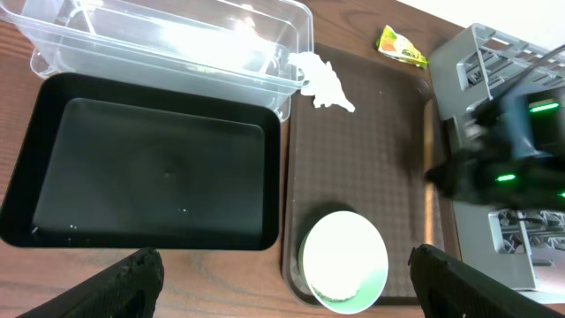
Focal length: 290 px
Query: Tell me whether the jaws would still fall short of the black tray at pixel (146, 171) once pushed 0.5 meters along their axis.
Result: nope
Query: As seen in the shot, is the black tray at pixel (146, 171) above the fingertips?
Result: yep
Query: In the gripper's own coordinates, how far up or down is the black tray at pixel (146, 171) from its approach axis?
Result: 0.095 meters down
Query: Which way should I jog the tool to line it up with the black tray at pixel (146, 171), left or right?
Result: left
